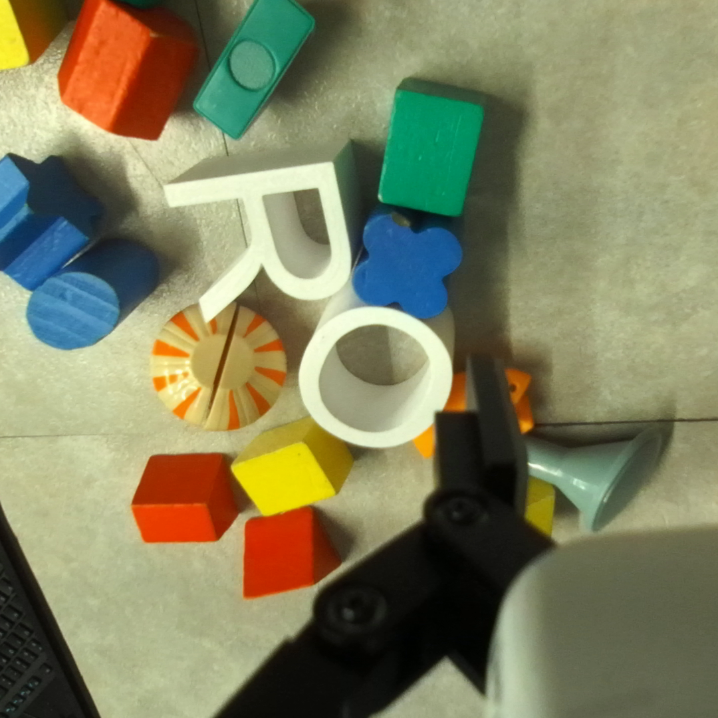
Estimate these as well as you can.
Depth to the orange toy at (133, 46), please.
23.8 cm
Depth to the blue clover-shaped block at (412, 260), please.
26.2 cm
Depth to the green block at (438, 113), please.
24.3 cm
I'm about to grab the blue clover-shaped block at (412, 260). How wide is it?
3.3 cm
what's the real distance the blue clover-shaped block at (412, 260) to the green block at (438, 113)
5.2 cm
